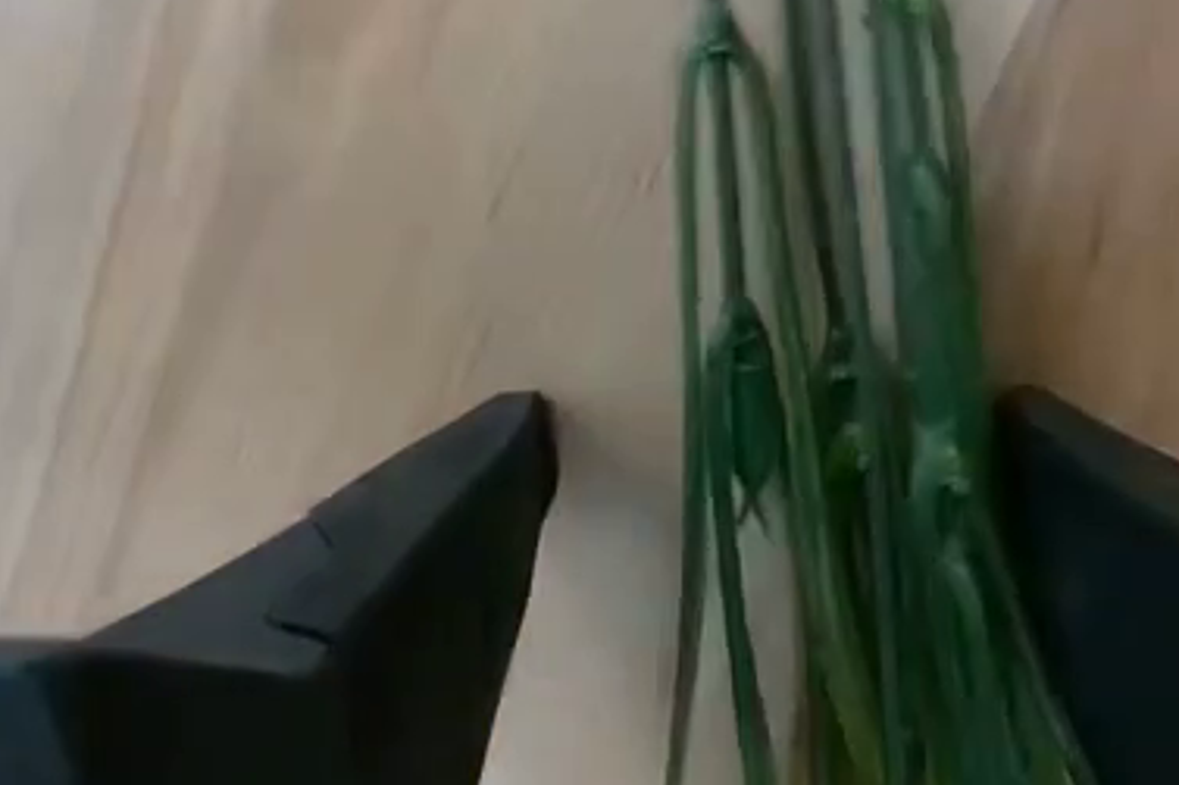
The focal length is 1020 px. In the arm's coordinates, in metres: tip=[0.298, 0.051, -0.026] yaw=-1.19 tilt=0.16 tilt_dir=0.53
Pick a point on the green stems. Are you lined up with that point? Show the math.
Green stems: pixel (824, 417)
Spot straight below the gripper: (781, 445)
Offset right in the picture ≈ 0.004 m
Offset up in the picture ≈ 0.007 m
Picture right, in the arm's axes = (cos(yaw), sin(yaw)) = (cos(-1.19), sin(-1.19)) = (0.372, -0.928)
Picture up, in the arm's axes = (-sin(yaw), cos(yaw)) = (0.928, 0.372)
Move = offset right × picture right + offset up × picture up = 0.004 × (0.372, -0.928) + 0.007 × (0.928, 0.372) = (0.008, -0.001) m
Goal = tip + move = (0.298, 0.051) + (0.008, -0.001) = (0.306, 0.050) m
Length of the move = √(0.008² + (-0.001)²) = 0.008 m
Lined up (within 0.02 m)? 0.008 < 0.02, so yes
